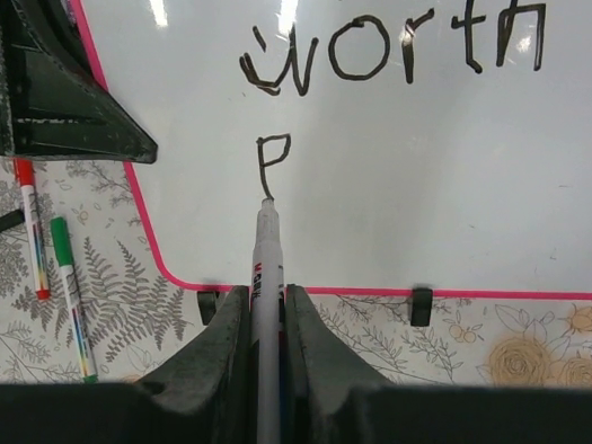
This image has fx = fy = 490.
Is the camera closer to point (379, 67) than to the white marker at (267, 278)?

no

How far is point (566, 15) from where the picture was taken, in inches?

approximately 9.1 inches

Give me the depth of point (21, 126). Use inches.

approximately 10.5 inches

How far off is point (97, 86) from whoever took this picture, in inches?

approximately 10.6 inches

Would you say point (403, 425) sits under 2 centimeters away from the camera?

no

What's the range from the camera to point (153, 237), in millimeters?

approximately 342 millimeters

